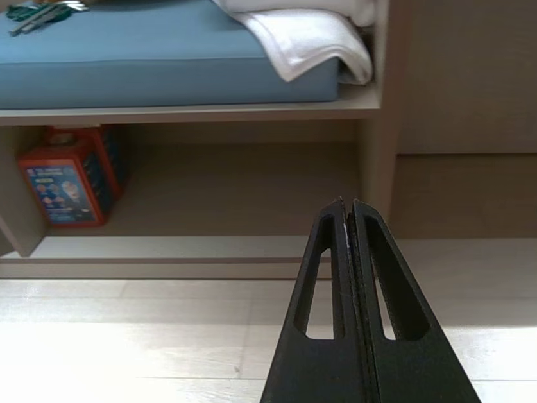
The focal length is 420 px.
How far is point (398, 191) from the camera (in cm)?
121.0
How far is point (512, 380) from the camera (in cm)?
78.1
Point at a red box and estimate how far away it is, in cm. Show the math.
Location: (62, 172)
Endpoints: (50, 146), (91, 226)
Size in the image = sqrt((91 - 50)^2 + (226 - 146)^2) = 90 px
Physical size ≈ 20.2 cm
Depth = focal length * physical size / size in the image = 420 * 20.2 / 90 = 94.3 cm
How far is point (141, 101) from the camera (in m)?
0.71
